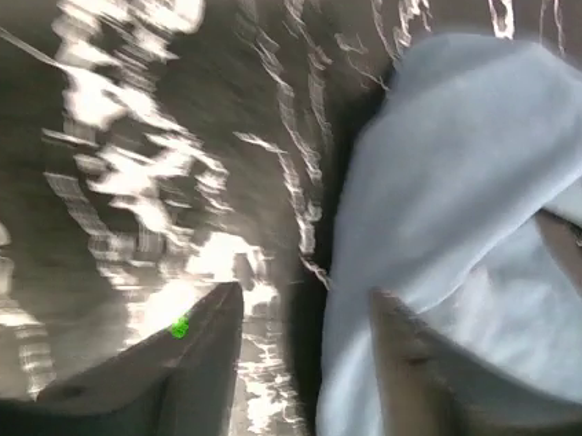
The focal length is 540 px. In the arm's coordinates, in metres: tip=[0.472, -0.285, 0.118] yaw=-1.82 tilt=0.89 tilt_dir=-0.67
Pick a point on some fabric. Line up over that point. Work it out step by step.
Fabric: pixel (491, 134)
Spot straight below the gripper: (204, 254)
Gap right in the image: about 0.109 m
Gap up in the image: about 0.055 m
Image right, in the arm's axes = (cos(yaw), sin(yaw)) = (cos(-1.82), sin(-1.82)) = (-0.247, -0.969)
Image up, in the arm's axes = (-sin(yaw), cos(yaw)) = (0.969, -0.247)
Move = gap right * image right + gap up * image up = 0.109 * (-0.247, -0.969) + 0.055 * (0.969, -0.247) = (0.026, -0.119) m
Goal = tip + move = (0.472, -0.285) + (0.026, -0.119) = (0.498, -0.404) m
Length of the move = sqrt(0.026^2 + (-0.119)^2) = 0.122 m
Lined up to begin with (within 0.02 m)? 0.122 >= 0.02, so no
